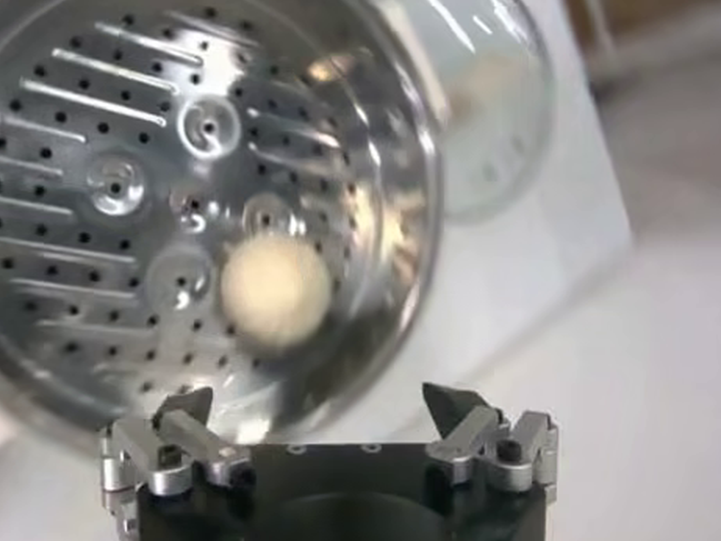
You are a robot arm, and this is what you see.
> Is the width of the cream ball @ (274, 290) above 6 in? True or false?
False
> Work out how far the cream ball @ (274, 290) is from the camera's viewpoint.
Around 0.319 m
